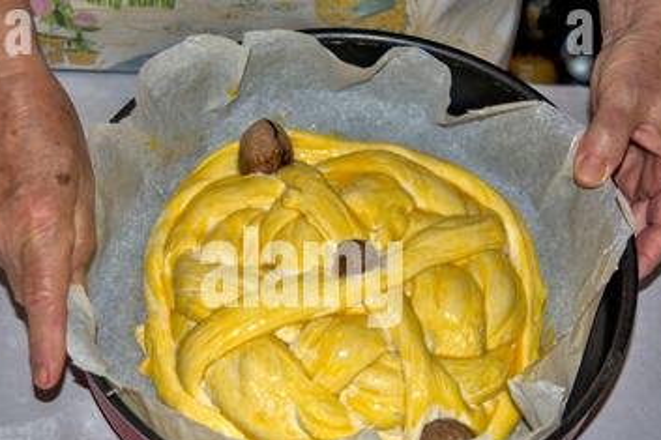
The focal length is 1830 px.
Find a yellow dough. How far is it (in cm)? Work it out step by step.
Location: (339, 337)
Endpoints: (148, 308), (542, 296)
Apparent span = sqrt((542 - 148)**2 + (308 - 296)**2) = 394 px
True span ~ 20.1 cm
Distance from the camera = focal length * true span / apparent span = 1830 * 20.1 / 394 = 93.4 cm
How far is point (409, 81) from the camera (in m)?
1.023
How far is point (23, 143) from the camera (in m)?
0.924
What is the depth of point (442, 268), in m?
0.941
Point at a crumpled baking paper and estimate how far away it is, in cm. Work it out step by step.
Location: (360, 111)
Endpoints: (96, 173), (607, 279)
Apparent span = sqrt((607 - 96)**2 + (279 - 173)**2) = 522 px
True span ~ 28.5 cm
Distance from the camera = focal length * true span / apparent span = 1830 * 28.5 / 522 = 99.9 cm
